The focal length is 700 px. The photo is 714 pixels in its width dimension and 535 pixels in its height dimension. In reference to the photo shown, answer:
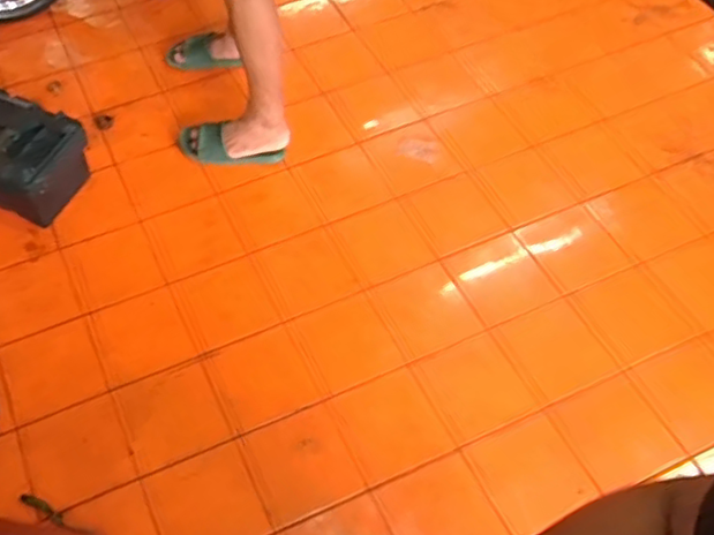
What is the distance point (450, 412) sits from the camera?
1485 millimetres

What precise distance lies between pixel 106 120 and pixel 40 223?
35.8cm

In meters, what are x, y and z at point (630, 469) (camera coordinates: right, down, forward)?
(0.525, 0.398, 1.479)

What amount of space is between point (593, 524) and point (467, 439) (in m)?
1.07

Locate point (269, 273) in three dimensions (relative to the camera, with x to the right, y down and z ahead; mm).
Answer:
(-208, 15, 1615)

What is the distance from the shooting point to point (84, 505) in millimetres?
1318

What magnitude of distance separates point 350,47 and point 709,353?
1.25 m

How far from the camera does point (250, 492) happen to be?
1349 millimetres

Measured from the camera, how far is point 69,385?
1.41 metres

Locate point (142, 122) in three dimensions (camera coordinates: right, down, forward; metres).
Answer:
(-0.578, -0.388, 1.823)

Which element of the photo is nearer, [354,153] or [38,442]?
[38,442]

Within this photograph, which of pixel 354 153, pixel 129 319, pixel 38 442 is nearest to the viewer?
pixel 38 442

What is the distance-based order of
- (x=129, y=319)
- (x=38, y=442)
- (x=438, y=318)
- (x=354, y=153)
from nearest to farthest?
(x=38, y=442)
(x=129, y=319)
(x=438, y=318)
(x=354, y=153)

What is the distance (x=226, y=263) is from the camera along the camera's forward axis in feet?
5.35

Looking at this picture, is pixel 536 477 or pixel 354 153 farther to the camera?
pixel 354 153

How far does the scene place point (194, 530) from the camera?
130.8 cm

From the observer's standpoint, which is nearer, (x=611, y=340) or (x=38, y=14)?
(x=611, y=340)

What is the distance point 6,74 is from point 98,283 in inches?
36.14

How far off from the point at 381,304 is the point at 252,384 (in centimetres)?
37.4

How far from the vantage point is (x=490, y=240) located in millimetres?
1776

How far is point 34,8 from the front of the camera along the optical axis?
6.624 feet

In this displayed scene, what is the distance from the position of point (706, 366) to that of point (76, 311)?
1378 millimetres

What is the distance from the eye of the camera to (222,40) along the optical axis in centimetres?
193.4
